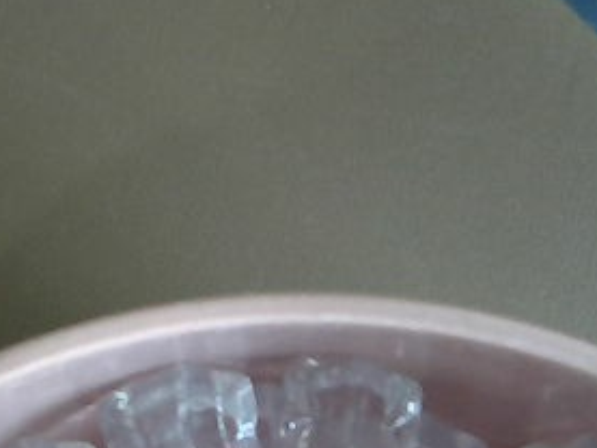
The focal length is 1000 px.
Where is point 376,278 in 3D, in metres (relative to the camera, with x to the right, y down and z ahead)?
(0.017, 0.012, 0.226)

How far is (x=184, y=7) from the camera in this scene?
22.4 cm

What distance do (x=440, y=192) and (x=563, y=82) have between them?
36 mm

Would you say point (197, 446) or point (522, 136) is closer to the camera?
point (197, 446)

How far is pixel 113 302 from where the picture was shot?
22.0cm

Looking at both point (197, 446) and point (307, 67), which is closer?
point (197, 446)

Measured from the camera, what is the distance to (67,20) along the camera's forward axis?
0.221 metres

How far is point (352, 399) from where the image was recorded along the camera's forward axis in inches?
6.64

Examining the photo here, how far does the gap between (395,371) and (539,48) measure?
0.318ft

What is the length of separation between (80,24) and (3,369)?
120mm

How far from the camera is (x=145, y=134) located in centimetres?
22.2

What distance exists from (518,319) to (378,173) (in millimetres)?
45

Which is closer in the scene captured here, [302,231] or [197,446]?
[197,446]

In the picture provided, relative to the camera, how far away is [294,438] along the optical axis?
0.168 meters

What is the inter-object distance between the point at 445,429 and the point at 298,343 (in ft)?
0.126

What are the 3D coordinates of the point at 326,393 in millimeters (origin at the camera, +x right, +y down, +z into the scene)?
(5, 29, 169)

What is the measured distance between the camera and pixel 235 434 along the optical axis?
0.165 metres

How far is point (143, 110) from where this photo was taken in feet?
0.729

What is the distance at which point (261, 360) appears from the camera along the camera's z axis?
0.541 ft

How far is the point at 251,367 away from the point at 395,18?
0.321ft

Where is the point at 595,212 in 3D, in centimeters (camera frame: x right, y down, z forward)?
(6.5, -0.2, 23.1)
